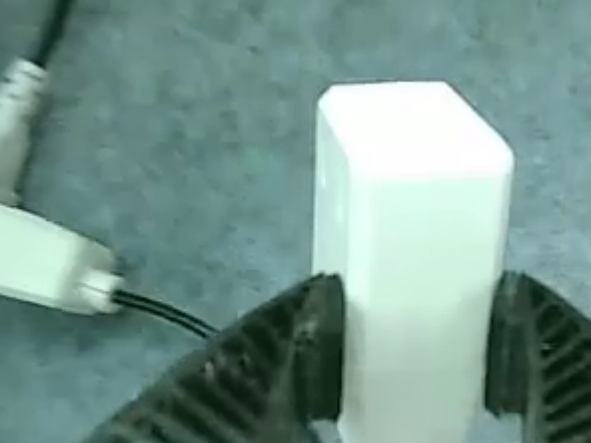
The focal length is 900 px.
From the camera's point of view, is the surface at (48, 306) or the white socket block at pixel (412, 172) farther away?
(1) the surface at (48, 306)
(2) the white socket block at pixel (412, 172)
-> (1) the surface at (48, 306)
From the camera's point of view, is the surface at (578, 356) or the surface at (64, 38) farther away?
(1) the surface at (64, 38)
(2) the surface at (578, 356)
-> (1) the surface at (64, 38)
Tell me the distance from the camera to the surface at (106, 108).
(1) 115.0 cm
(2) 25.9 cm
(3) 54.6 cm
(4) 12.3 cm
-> (2) 25.9 cm
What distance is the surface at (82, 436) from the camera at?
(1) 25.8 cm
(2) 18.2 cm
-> (1) 25.8 cm
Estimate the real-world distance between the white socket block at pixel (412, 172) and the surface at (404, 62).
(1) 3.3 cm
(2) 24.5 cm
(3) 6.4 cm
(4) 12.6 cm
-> (4) 12.6 cm
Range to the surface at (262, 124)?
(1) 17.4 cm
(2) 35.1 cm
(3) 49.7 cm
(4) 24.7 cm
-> (4) 24.7 cm
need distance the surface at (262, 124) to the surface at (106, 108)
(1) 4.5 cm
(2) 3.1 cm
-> (1) 4.5 cm
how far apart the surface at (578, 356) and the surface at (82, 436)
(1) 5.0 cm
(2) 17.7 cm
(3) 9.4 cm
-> (2) 17.7 cm
